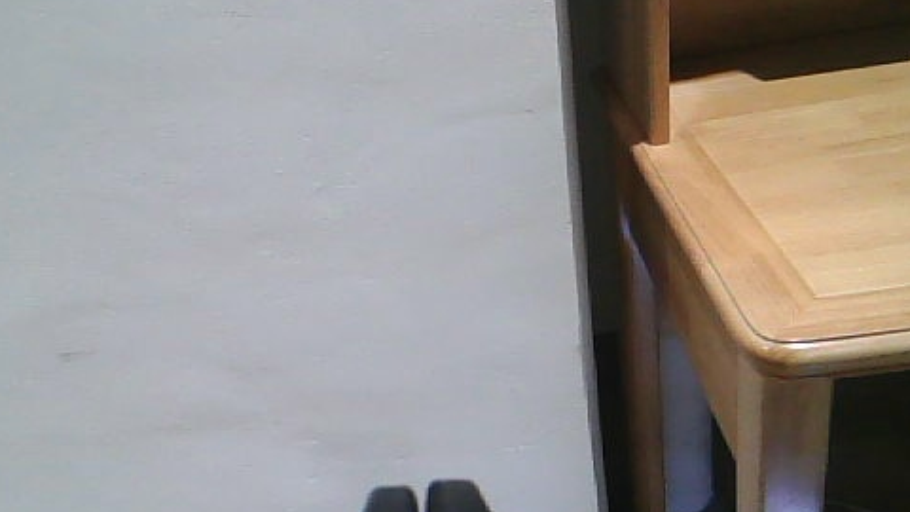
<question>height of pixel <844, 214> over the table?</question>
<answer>0.0 cm</answer>
